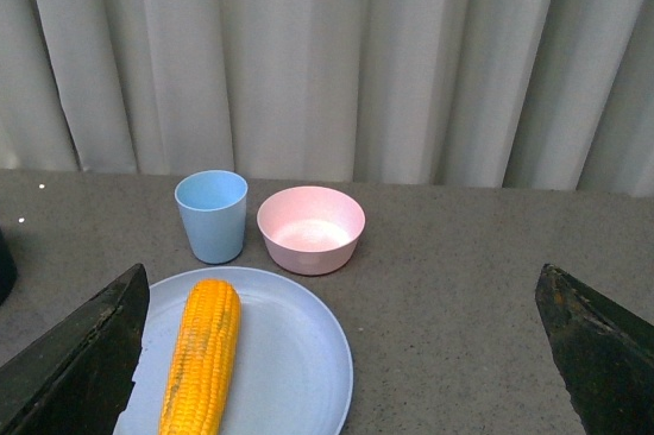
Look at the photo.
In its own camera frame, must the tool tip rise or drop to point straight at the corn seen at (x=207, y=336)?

Down.

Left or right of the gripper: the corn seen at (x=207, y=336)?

Left.

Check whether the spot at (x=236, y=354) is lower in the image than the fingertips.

Yes.

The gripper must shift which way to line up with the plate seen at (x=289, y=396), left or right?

Left.

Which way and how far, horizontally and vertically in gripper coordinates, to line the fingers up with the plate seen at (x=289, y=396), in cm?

1.2 centimetres to the left / 28.2 centimetres down.

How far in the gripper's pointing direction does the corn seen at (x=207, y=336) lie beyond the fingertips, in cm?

18.7 centimetres.

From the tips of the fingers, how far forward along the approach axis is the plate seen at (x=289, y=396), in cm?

16.4 centimetres.

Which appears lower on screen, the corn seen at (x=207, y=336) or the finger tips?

The corn seen at (x=207, y=336).

